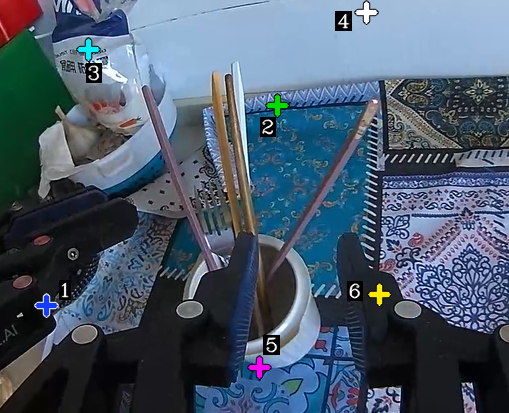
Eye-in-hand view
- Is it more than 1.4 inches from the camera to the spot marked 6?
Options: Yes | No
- Yes
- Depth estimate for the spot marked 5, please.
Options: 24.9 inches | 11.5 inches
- 11.5 inches
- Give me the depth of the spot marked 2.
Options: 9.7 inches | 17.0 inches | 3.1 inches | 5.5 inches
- 17.0 inches
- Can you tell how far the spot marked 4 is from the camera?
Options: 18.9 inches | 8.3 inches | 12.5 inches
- 12.5 inches
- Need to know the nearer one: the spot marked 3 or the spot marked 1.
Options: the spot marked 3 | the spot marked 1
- the spot marked 1
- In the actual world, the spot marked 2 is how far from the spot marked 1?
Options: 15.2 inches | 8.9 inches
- 15.2 inches
